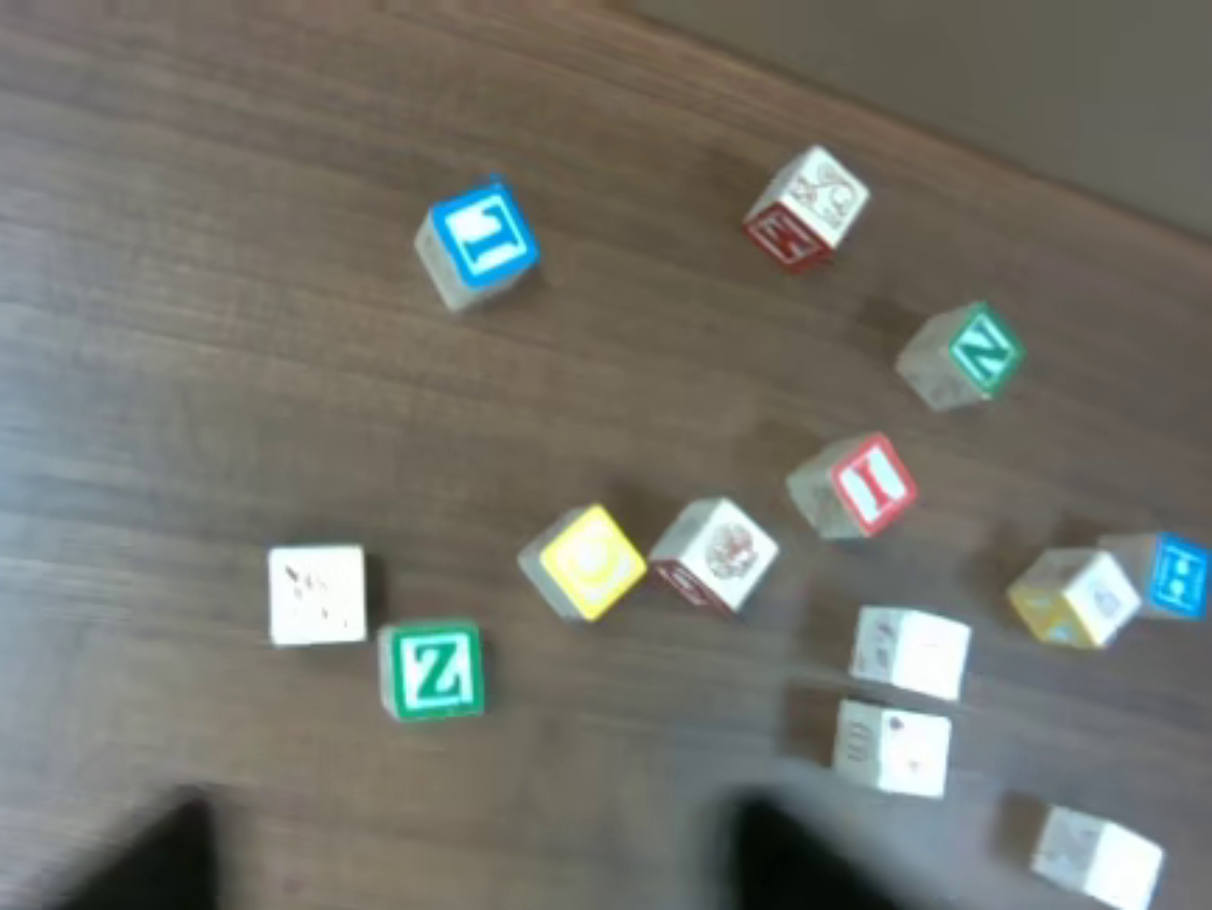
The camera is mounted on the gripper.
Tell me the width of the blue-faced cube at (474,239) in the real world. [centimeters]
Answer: 4.0 cm
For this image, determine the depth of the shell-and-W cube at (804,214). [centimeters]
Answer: 34.8 cm
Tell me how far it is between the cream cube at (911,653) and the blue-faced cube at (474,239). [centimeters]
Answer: 22.5 cm
